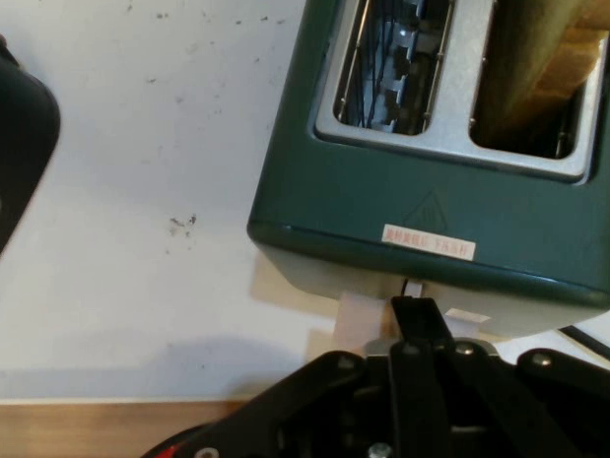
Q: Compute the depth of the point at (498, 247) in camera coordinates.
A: About 19.6 centimeters.
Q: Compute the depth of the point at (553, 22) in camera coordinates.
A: About 20.5 centimeters.
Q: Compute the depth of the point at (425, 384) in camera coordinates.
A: About 11.6 centimeters.
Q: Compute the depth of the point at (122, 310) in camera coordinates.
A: About 37.3 centimeters.
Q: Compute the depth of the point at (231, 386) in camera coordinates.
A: About 35.4 centimeters.
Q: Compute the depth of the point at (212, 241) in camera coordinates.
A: About 37.6 centimeters.
